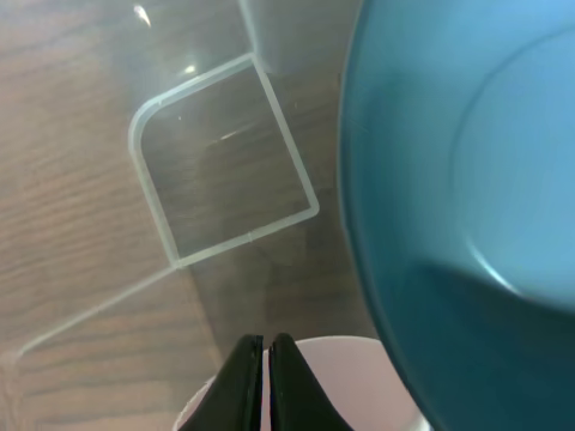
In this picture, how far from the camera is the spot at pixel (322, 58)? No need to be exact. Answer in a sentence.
It's roughly 170 millimeters from the lens.
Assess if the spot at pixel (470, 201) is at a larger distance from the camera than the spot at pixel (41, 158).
nope
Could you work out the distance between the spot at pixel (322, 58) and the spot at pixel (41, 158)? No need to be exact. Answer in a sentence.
They're about 146 millimeters apart.
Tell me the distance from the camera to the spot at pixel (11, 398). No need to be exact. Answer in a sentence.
Its depth is about 187 millimeters.
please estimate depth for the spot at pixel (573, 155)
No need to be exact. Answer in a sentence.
I'd estimate 128 millimeters.
